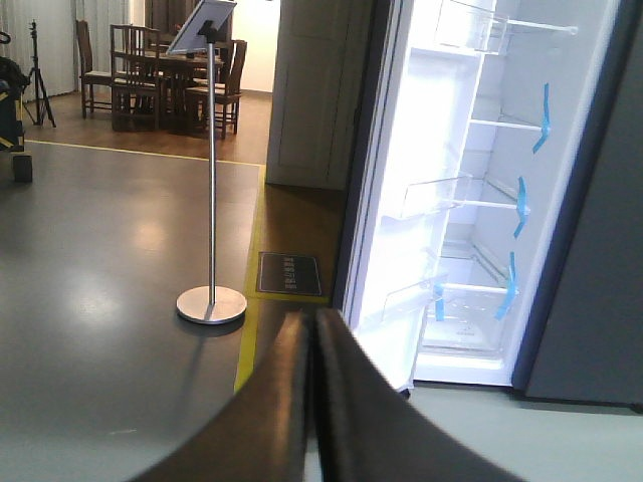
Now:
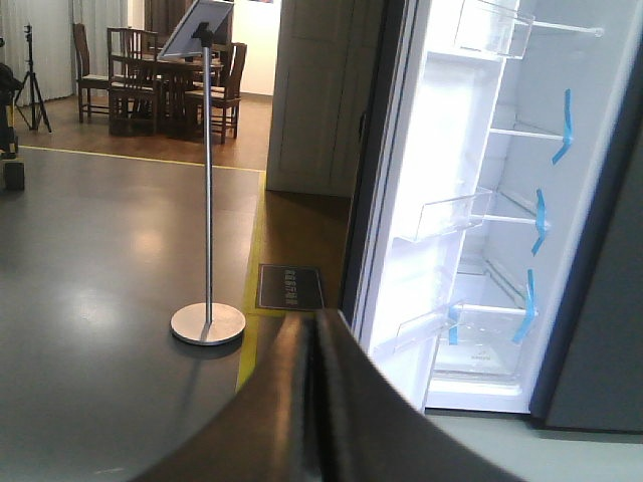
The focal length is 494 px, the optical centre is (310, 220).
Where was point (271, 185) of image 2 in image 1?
[271, 178]
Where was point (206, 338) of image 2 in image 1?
[210, 318]
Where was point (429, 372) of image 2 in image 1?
[416, 344]
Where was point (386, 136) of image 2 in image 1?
[374, 124]
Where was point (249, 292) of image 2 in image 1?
[250, 278]
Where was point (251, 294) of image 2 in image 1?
[252, 279]
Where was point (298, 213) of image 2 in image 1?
[297, 205]
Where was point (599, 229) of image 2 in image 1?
[573, 212]
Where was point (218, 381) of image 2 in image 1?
[221, 356]
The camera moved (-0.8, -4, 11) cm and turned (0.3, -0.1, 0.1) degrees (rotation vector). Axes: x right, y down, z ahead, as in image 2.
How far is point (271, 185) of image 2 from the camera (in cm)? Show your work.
Match in image 1: (271, 178)
Lens distortion: small
Corrected for the turn = (271, 178) rotated by (-0.3, 0.1, -0.1) degrees = (272, 181)
Shift in y = 181 − 185 = -4 px, too small to triangulate
Depth by eye ≈ 393.5 cm
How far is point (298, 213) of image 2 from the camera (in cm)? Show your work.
Match in image 1: (297, 205)
Lens distortion: small
Corrected for the turn = (297, 205) rotated by (-0.3, 0.1, -0.1) degrees = (298, 208)
Shift in y = 208 − 213 = -5 px, too small to triangulate
Depth by eye ≈ 331.1 cm
